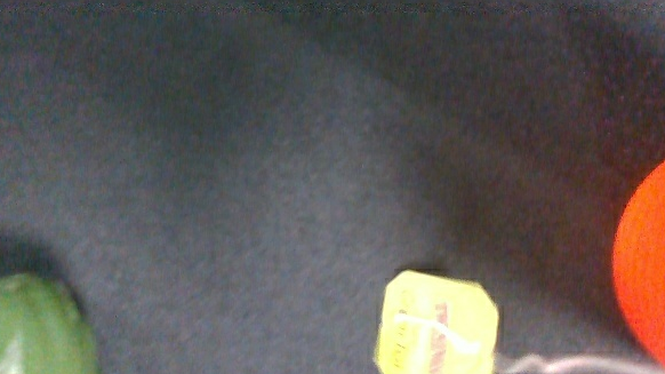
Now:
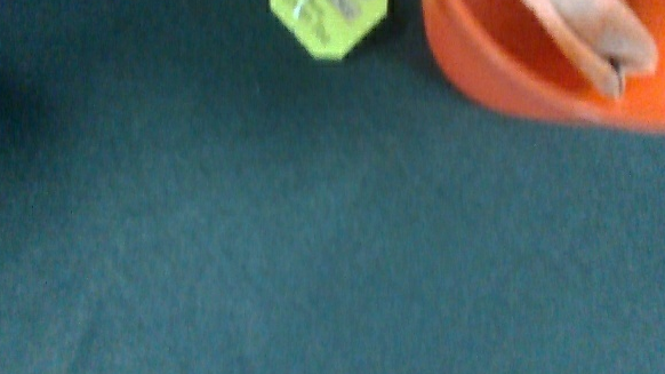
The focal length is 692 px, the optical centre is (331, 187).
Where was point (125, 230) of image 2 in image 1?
out of view
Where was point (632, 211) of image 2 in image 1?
out of view
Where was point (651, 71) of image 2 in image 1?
out of view
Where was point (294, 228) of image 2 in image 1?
out of view
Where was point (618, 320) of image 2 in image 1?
out of view
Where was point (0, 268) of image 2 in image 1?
out of view
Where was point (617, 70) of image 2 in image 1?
out of view
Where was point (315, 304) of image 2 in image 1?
out of view
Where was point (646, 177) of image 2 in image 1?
out of view
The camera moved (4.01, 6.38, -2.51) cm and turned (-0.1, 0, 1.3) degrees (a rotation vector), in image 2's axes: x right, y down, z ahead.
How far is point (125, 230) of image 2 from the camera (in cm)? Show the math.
In image 1: out of view, so can't triangulate
Depth ≈ 19.4 cm
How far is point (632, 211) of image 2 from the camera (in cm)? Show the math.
In image 1: out of view, so can't triangulate
Depth ≈ 19.0 cm
